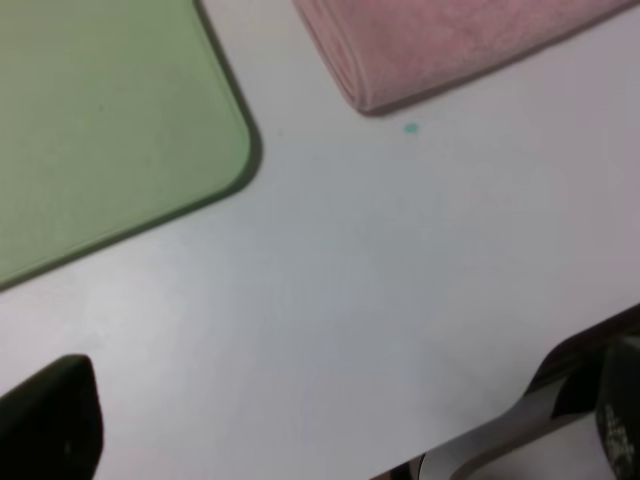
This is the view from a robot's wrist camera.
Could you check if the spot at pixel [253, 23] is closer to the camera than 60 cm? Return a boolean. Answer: True
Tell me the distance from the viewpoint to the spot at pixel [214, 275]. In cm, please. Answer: ~38.5 cm
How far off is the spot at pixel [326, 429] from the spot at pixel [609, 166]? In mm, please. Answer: ~240 mm
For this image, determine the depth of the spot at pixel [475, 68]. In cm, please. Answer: ~38.0 cm
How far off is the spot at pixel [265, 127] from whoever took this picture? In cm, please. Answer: ~39.5 cm
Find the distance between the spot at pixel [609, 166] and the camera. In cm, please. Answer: ~38.3 cm
